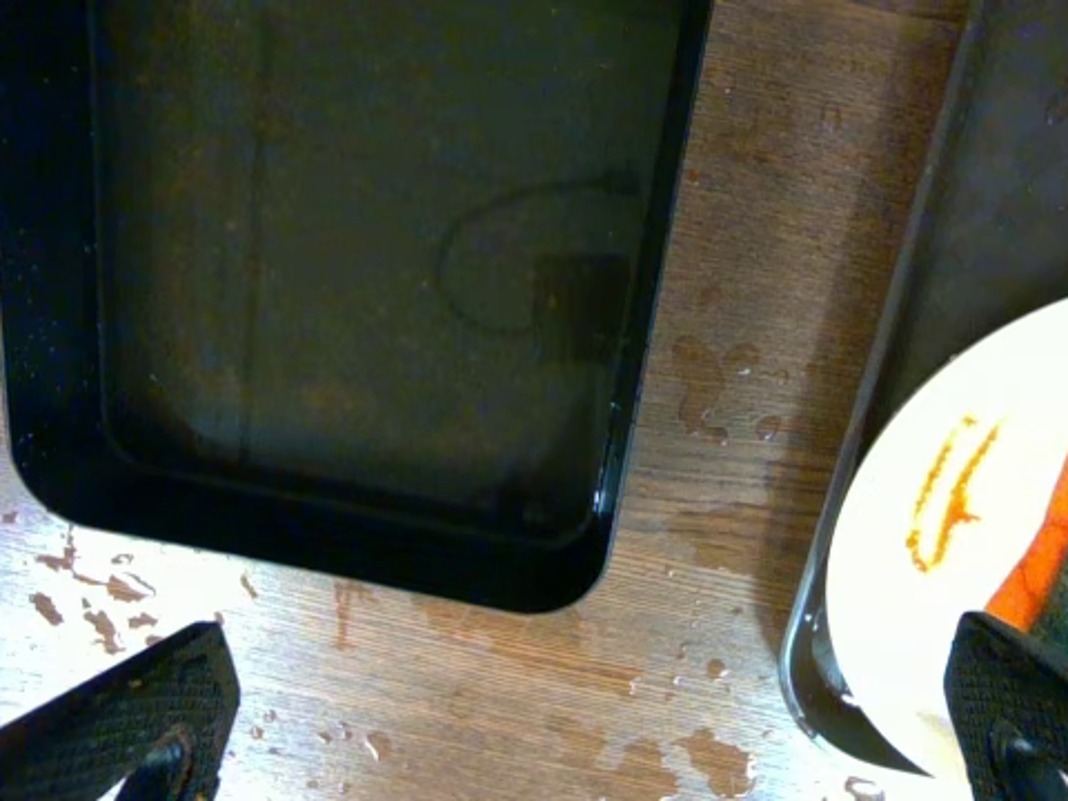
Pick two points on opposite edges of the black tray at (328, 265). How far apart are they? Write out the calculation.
Real span ~ 18.9 cm
Edge pixels: (1, 307), (653, 307)
Span in pixels = 653 - 1 = 652 px
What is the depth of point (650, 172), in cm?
21.9
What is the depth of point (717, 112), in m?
0.21
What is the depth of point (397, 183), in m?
0.23
